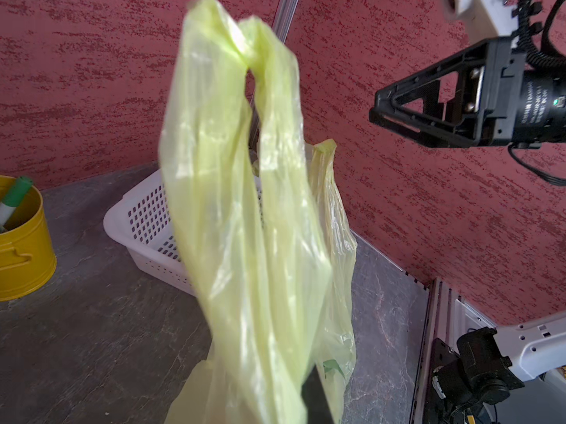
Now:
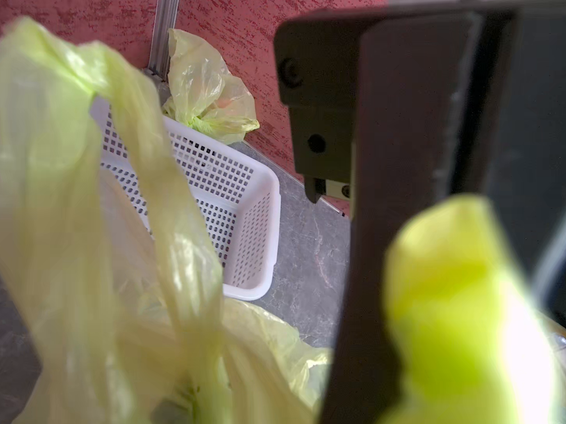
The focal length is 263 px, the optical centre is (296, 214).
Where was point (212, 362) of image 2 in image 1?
moved
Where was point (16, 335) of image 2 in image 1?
[130, 337]
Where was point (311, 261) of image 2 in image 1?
[372, 316]
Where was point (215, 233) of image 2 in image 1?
hidden
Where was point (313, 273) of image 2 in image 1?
[373, 329]
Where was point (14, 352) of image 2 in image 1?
[127, 350]
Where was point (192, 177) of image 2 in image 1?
hidden
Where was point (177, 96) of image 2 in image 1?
[262, 159]
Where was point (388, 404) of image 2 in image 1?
on the gripper
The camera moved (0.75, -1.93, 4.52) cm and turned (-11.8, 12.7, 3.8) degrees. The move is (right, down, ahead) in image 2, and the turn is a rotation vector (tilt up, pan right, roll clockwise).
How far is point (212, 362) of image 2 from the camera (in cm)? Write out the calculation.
In image 1: it moved, so can't triangulate
Depth ≈ 8.8 cm
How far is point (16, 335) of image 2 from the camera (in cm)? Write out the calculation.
In image 1: (130, 337)
Lens distortion: small, but non-square pixels can throw off triangulation
Depth ≈ 28.4 cm
